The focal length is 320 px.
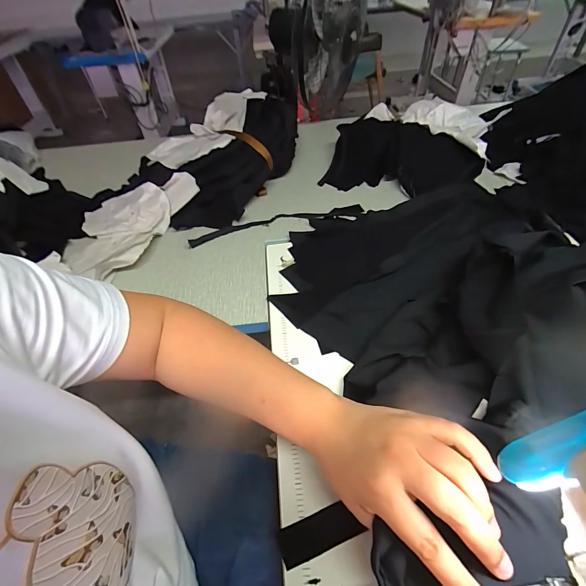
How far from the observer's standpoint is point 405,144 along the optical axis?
0.766 metres

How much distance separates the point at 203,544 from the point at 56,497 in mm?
243

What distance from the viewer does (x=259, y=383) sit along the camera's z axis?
12.22 inches

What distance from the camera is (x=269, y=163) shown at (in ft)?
2.522

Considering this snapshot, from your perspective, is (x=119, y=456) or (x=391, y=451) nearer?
(x=391, y=451)

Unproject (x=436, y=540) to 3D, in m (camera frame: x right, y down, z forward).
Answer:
(0.090, 0.156, 0.203)

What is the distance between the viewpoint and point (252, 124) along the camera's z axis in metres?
0.752

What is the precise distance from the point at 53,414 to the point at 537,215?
649 millimetres

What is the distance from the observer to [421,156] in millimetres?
748

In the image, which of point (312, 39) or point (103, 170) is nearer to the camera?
point (312, 39)

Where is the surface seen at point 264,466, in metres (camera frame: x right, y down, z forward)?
(-0.038, 0.234, 0.436)

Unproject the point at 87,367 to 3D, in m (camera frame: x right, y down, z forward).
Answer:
(-0.178, 0.064, 0.279)

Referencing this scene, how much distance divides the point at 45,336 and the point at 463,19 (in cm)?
279.3

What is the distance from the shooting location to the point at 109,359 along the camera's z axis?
0.976 feet

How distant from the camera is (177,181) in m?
0.710

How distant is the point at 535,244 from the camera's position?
1.137ft

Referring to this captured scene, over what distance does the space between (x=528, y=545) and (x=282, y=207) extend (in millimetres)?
666

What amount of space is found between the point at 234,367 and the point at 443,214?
45.9 centimetres

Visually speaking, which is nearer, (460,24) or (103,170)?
(103,170)

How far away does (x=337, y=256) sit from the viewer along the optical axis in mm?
583

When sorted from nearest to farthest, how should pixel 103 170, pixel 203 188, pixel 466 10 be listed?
pixel 203 188
pixel 103 170
pixel 466 10

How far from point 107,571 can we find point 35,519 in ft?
0.234

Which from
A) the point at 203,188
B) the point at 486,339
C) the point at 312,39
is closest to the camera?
the point at 486,339
